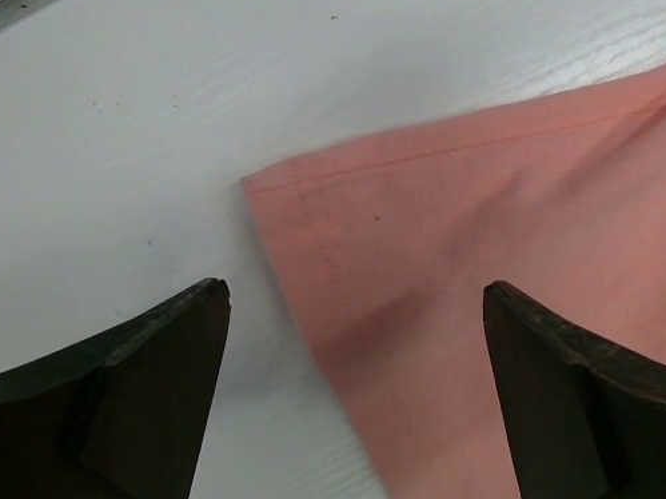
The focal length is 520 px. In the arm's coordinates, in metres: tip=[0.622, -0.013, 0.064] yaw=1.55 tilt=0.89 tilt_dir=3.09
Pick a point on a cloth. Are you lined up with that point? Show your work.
Cloth: pixel (634, 202)
Where the gripper would land if lowered straight down: (355, 276)
Gap right in the picture ≈ 0.099 m
Gap up in the picture ≈ 0.025 m
Picture right, in the arm's axes = (cos(yaw), sin(yaw)) = (cos(1.55), sin(1.55)) = (0.021, 1.000)
Picture up, in the arm's axes = (-sin(yaw), cos(yaw)) = (-1.000, 0.021)
Move = gap right × picture right + gap up × picture up = 0.099 × (0.021, 1.000) + 0.025 × (-1.000, 0.021) = (-0.023, 0.100) m
Goal = tip + move = (0.622, -0.013) + (-0.023, 0.100) = (0.599, 0.087) m
Length of the move = √((-0.023)² + 0.100²) = 0.103 m
Lined up (within 0.02 m)? 0.103 ≥ 0.02, so no
